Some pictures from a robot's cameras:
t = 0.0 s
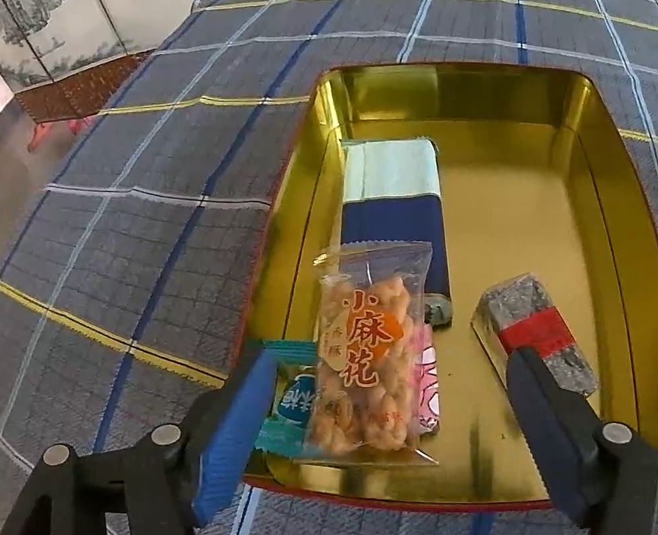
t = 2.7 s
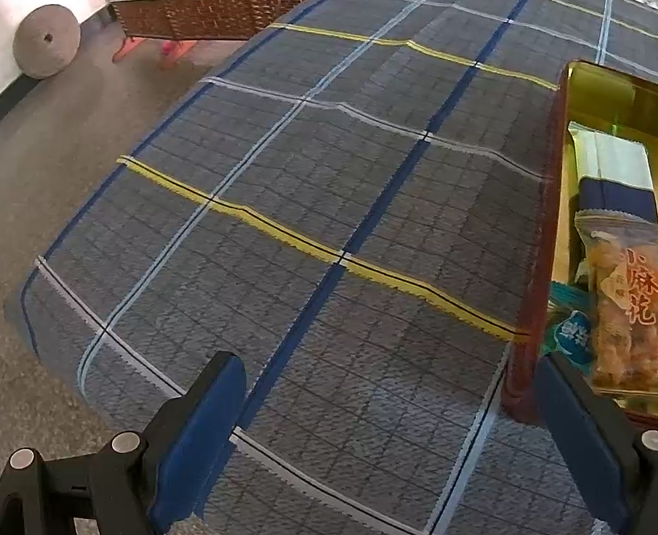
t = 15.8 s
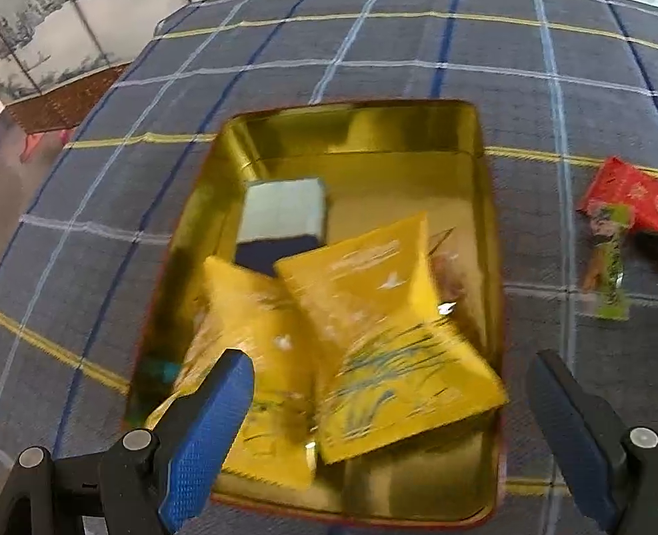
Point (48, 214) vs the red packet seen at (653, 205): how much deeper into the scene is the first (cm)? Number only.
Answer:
15.6
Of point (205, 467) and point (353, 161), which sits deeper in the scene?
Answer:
point (353, 161)
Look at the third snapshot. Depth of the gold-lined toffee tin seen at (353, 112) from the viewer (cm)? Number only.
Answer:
25.4
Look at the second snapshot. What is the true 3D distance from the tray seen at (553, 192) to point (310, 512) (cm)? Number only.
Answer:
18.8
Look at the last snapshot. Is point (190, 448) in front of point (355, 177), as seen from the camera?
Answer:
Yes.
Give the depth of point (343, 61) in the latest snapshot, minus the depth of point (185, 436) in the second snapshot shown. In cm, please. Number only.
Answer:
28.4
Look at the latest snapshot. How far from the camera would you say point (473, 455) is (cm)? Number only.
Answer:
17.8
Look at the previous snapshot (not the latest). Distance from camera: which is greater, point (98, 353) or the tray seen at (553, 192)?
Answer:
point (98, 353)
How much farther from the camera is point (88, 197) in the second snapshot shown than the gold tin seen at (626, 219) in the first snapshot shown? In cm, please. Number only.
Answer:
11.9
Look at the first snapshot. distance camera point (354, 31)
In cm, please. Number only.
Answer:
35.5
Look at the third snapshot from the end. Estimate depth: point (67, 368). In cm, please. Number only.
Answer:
22.7
